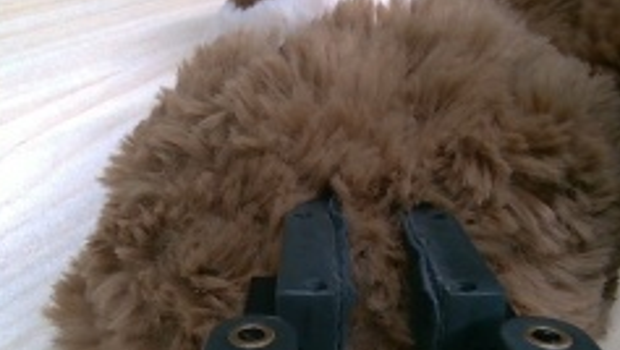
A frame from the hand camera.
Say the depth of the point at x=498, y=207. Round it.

11cm

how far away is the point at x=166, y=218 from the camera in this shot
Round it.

12cm

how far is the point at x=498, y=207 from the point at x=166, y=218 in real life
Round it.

7cm

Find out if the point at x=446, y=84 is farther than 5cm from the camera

yes

